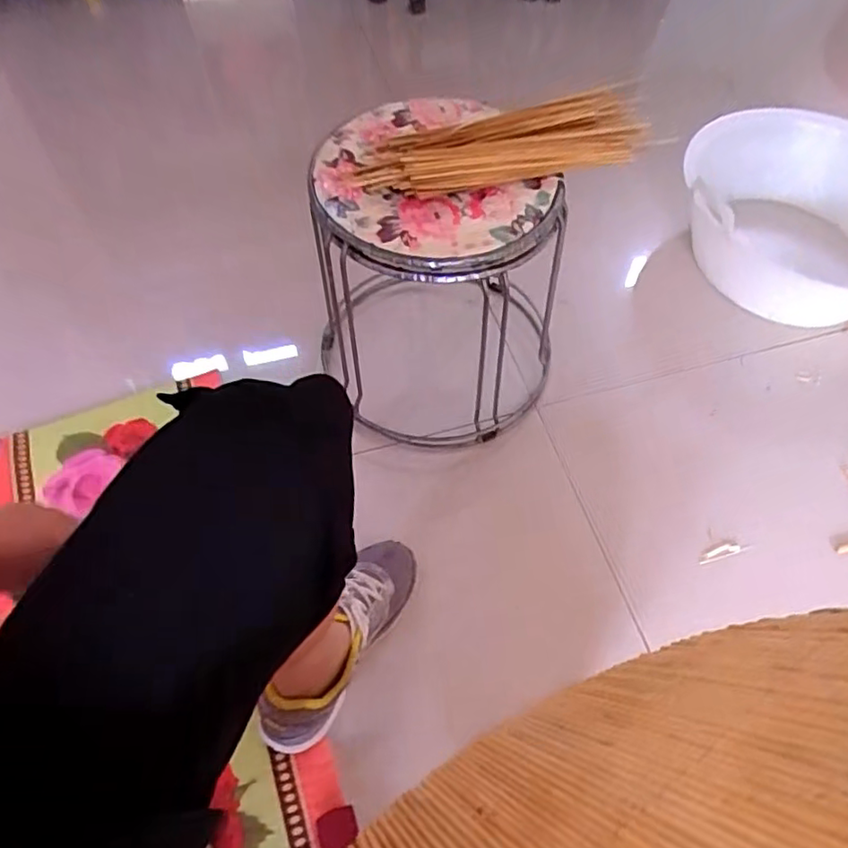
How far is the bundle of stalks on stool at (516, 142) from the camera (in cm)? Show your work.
Opposite edges: (345, 178), (647, 123)
True span across the view ≈ 35.5 cm
Span in the image = √((647 - 345)² + (178 - 123)²) = 307 px
Focal length ≈ 610 px
Distance = focal length · true span / span in the image = 610 · 35.5 / 307 = 70.5 cm
